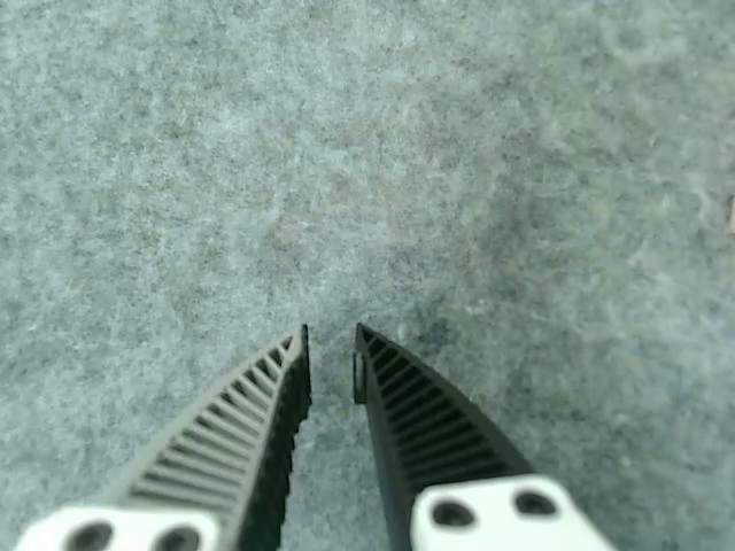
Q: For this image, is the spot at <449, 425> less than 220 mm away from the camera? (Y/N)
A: Y
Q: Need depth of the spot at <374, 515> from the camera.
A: approximately 137 mm
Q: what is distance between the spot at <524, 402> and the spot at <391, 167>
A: approximately 76 mm
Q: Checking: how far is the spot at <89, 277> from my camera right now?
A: approximately 147 mm
